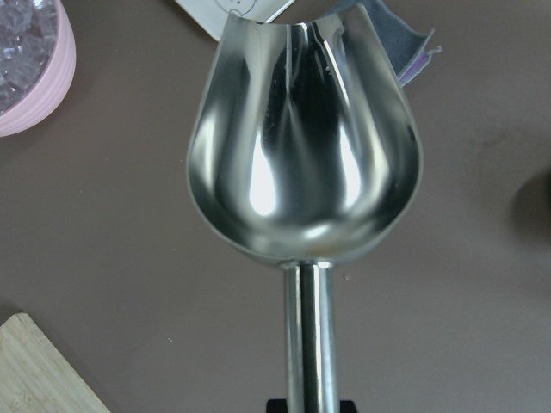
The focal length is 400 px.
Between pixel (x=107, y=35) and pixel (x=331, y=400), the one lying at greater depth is pixel (x=107, y=35).
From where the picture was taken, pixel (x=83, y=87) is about 462 millimeters away.
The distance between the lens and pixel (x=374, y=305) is 416 millimeters.
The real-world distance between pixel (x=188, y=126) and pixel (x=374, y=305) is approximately 282 millimeters.
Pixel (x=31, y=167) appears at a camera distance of 448 millimeters.
